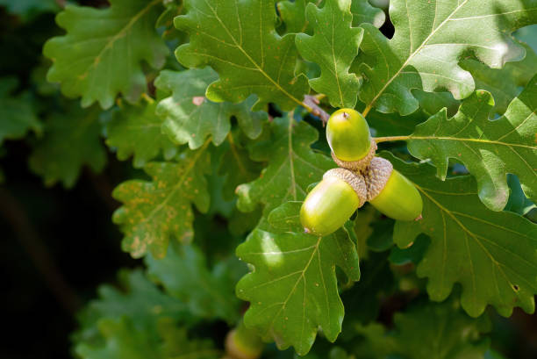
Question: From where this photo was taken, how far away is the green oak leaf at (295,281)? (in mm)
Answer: Around 292 millimetres.

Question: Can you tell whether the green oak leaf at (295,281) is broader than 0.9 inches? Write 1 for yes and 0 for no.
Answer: 1

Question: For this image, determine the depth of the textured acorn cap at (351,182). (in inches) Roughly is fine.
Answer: Around 11 inches.

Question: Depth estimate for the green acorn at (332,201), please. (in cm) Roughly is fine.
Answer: Around 27 centimetres.

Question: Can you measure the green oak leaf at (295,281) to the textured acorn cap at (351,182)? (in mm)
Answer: Around 43 millimetres.

